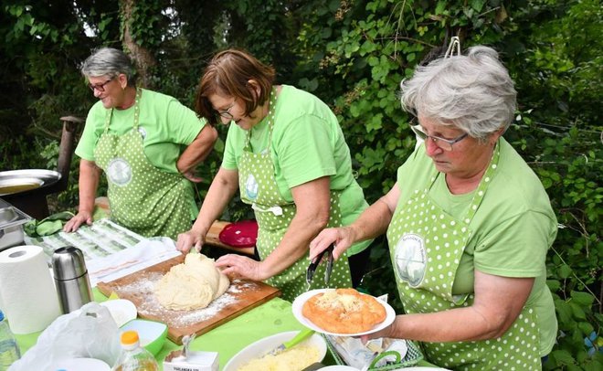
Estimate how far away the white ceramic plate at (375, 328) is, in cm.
136.6
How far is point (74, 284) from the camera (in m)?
1.75
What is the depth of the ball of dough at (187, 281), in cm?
194.6
